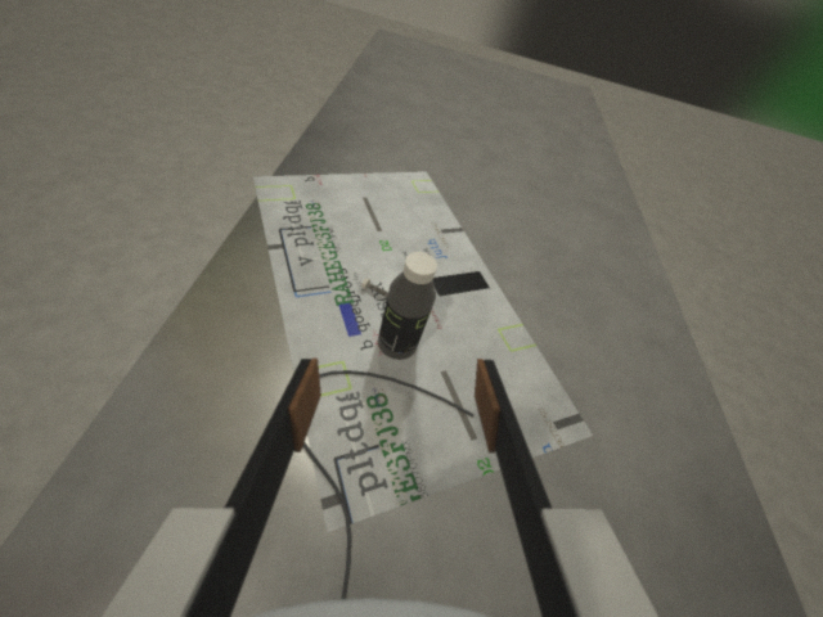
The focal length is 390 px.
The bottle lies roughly 21 cm from the fingertips.
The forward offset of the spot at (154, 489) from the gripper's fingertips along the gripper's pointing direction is 9 cm.
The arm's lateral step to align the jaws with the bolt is 4 cm left.
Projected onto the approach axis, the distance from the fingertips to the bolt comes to 32 cm.
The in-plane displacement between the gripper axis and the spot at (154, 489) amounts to 21 cm left and 17 cm down.
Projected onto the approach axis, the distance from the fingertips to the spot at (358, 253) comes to 38 cm.
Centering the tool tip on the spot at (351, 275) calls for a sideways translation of 7 cm left.
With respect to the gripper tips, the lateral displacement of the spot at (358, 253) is 7 cm left.
